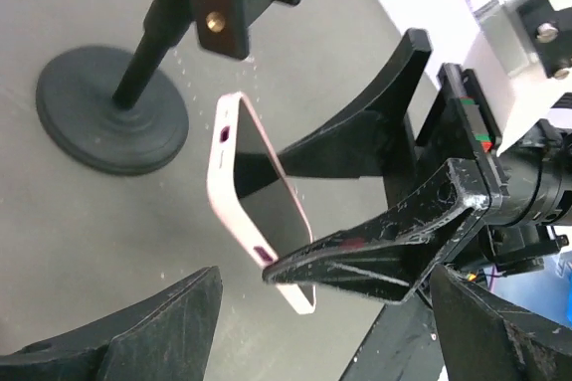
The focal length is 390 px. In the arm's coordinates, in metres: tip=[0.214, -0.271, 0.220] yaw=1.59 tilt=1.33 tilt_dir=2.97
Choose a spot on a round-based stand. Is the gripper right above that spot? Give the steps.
Round-based stand: pixel (131, 141)
Spot straight below the gripper: (170, 331)
Offset right in the image ~ -0.057 m
Offset up in the image ~ 0.141 m
Image right, in the arm's axes = (cos(yaw), sin(yaw)) = (cos(1.59), sin(1.59)) = (-0.019, 1.000)
Image up, in the arm's axes = (-sin(yaw), cos(yaw)) = (-1.000, -0.019)
Move = offset right * image right + offset up * image up = -0.057 * (-0.019, 1.000) + 0.141 * (-1.000, -0.019) = (-0.140, -0.060) m
Target = tip + move = (0.214, -0.271) + (-0.140, -0.060) = (0.074, -0.331) m
Length of the move = sqrt((-0.140)**2 + (-0.060)**2) = 0.152 m
Lined up (within 0.02 m)? 0.152 >= 0.02, so no
